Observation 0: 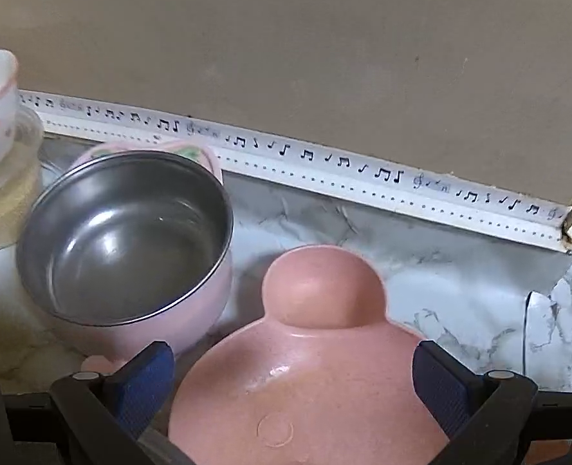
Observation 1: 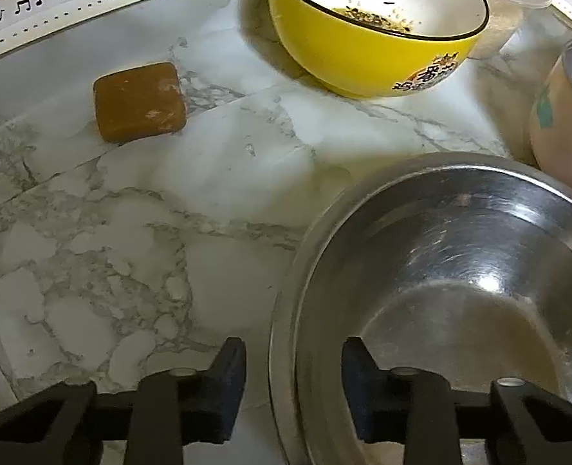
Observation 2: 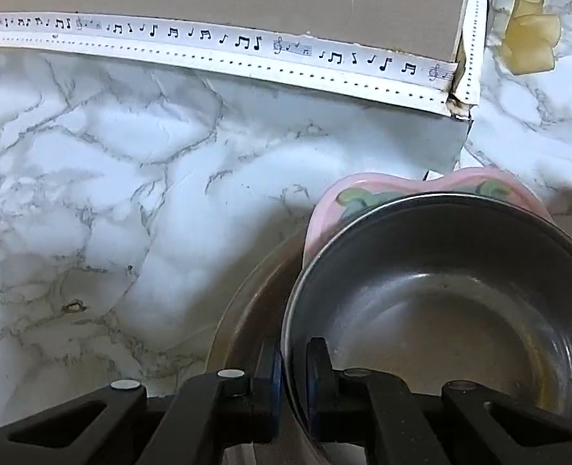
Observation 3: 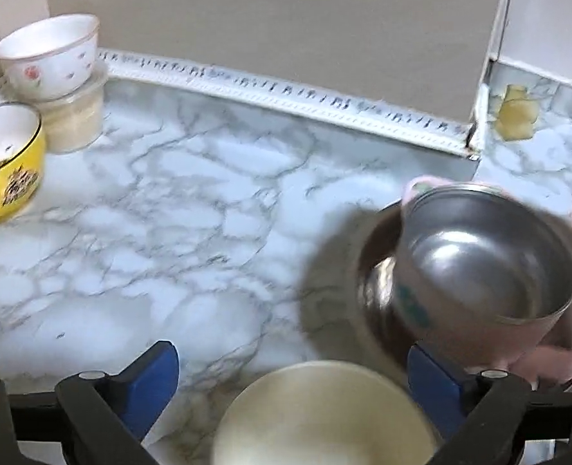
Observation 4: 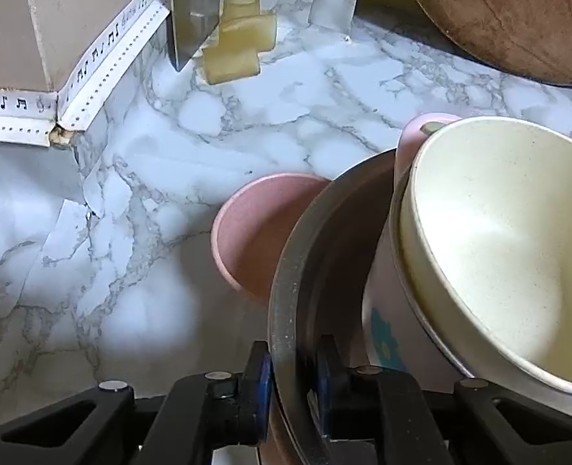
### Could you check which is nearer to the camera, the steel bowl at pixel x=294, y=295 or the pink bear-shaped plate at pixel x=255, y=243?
steel bowl

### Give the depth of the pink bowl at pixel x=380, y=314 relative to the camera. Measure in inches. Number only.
5.6

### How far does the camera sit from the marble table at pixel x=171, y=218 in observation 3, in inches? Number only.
16.1

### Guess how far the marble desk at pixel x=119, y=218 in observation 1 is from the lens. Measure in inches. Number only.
8.8

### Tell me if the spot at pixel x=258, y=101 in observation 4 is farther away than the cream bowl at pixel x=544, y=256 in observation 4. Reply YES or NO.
YES

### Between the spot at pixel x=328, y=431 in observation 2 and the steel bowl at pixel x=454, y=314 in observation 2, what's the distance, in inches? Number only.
3.9

